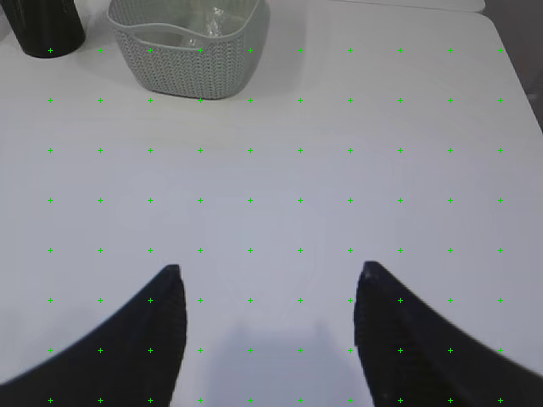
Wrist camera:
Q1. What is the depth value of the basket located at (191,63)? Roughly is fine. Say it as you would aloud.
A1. four hundred thirty-nine millimetres

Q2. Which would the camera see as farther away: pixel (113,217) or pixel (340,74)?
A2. pixel (340,74)

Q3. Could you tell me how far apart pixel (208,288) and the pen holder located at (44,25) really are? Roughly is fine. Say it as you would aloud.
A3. three hundred seventy-eight millimetres

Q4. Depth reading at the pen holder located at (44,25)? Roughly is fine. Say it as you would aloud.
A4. four hundred ninety-four millimetres

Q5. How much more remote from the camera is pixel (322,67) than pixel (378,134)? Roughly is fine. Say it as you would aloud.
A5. seventy-one millimetres

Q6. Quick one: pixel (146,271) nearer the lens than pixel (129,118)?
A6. yes

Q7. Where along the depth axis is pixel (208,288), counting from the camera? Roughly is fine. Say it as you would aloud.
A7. three hundred forty-nine millimetres

